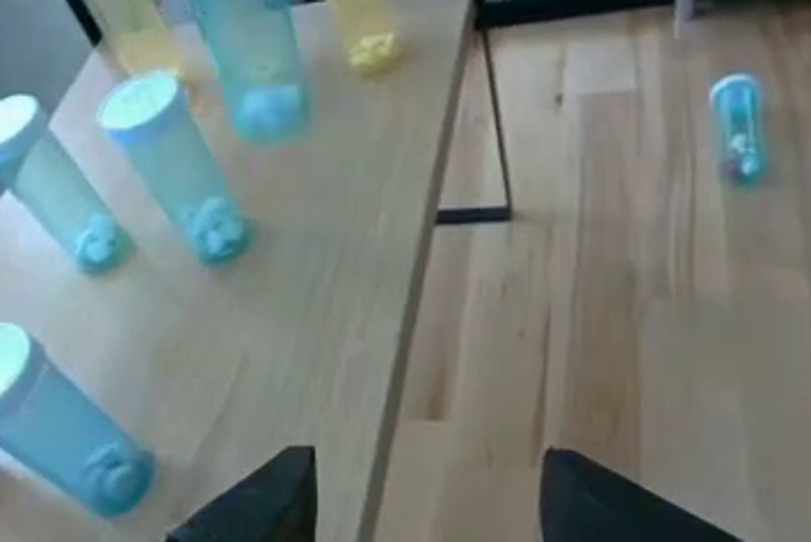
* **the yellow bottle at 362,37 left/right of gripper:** Left
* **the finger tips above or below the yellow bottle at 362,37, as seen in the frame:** Below
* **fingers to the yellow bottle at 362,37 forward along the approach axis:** 8.7 in
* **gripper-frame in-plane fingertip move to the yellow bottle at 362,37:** Left: 0.6 in, then up: 2.9 in
